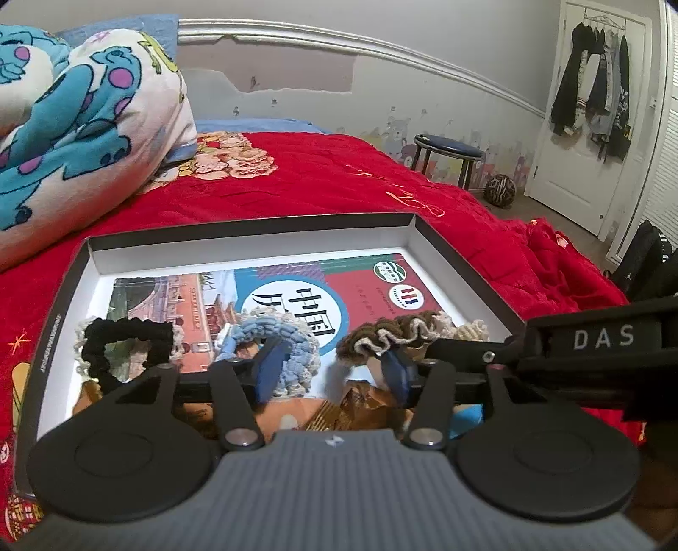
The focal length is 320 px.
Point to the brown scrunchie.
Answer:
(381, 334)

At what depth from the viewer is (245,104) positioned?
1034 millimetres

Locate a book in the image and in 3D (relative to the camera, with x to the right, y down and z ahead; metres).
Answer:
(364, 292), at (0.024, 0.019, 0.261)

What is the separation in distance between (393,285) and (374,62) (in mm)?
1316

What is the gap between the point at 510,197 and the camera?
2.001 metres

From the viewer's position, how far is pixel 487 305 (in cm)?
23.5

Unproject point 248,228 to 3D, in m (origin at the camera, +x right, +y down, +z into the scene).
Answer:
(-0.076, -0.036, 0.269)

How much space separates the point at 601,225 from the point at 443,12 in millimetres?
2078

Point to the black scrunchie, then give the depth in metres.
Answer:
[124,334], 0.161 metres

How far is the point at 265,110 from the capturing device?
1.085 m

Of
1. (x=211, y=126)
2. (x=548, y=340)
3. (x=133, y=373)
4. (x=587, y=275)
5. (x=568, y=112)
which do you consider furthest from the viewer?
(x=568, y=112)

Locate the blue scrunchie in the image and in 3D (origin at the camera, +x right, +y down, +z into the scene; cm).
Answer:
(293, 339), at (-2.6, 4.3, 19.3)

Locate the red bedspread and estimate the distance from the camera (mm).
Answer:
(321, 178), 471 mm

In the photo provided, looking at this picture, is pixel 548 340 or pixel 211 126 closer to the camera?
pixel 548 340

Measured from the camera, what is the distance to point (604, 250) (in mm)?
1807

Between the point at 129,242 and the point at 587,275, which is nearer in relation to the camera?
the point at 129,242

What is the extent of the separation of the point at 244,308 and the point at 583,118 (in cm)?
291.7

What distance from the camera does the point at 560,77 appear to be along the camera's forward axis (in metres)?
1.822

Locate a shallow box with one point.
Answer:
(423, 237)

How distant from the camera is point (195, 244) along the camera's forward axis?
255 mm

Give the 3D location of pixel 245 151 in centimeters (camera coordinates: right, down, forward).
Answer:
(-17.2, -22.6, 55.9)

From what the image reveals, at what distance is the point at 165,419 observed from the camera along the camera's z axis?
59 mm
